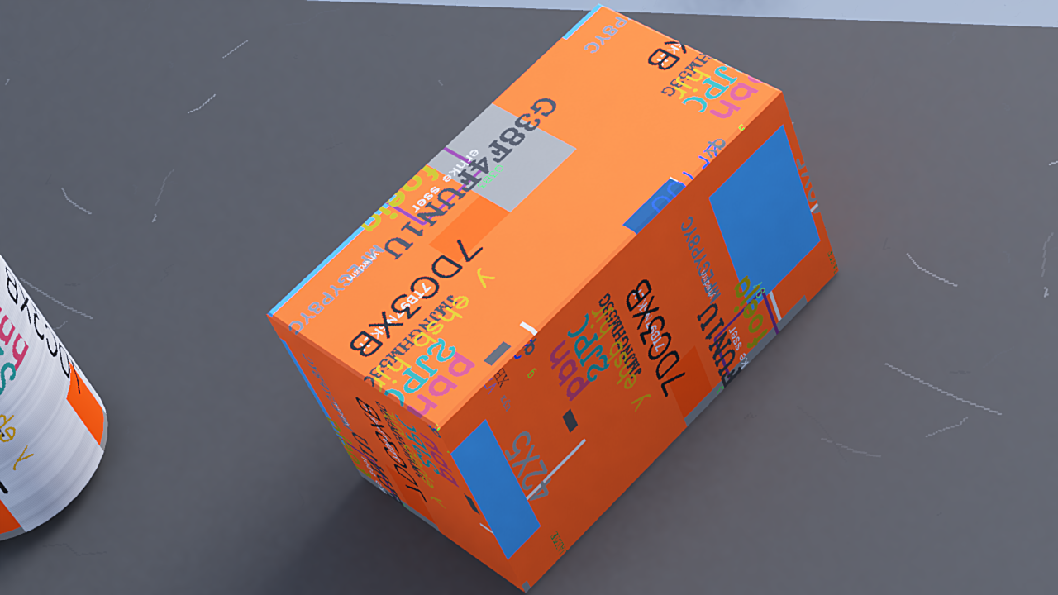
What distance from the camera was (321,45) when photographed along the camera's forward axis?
79.6 cm

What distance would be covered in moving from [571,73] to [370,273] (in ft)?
0.253

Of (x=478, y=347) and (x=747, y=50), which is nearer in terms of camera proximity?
(x=478, y=347)

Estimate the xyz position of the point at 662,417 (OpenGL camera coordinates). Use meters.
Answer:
(0.035, -0.031, -0.642)

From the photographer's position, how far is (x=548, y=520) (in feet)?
2.056

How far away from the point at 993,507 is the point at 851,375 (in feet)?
0.191

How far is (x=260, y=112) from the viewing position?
30.88 inches

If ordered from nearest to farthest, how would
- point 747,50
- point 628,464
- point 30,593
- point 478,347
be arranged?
point 478,347, point 628,464, point 30,593, point 747,50

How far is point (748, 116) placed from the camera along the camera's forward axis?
0.617 metres

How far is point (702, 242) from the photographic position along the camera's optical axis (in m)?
0.623

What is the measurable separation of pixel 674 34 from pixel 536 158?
0.136 metres

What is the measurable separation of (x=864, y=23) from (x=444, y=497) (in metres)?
0.207

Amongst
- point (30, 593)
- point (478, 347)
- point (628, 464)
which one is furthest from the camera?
point (30, 593)

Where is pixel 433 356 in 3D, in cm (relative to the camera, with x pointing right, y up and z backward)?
(-2.3, -1.4, -59.6)

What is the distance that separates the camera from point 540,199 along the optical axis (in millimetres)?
620

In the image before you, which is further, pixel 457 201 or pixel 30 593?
pixel 30 593

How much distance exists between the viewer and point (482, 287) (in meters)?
0.606

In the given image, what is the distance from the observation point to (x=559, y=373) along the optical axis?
605 millimetres

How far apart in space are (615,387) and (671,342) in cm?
2.0

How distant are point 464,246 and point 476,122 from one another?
43mm

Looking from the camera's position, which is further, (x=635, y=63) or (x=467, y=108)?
(x=467, y=108)

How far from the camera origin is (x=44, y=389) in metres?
0.674

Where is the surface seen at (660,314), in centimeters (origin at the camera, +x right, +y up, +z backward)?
(3.3, -0.4, -62.3)
